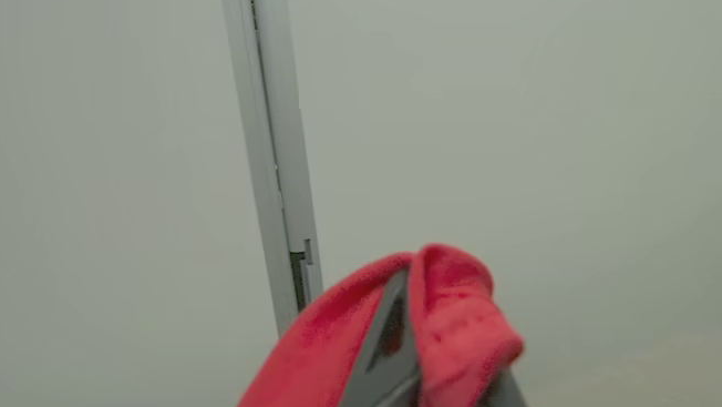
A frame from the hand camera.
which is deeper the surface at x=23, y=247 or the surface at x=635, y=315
the surface at x=635, y=315
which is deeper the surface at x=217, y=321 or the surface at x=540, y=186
the surface at x=540, y=186
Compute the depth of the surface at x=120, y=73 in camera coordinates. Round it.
62 cm
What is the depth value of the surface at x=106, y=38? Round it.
61 cm
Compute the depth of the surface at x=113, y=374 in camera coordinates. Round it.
65 cm
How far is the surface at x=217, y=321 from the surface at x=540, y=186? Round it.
53 cm
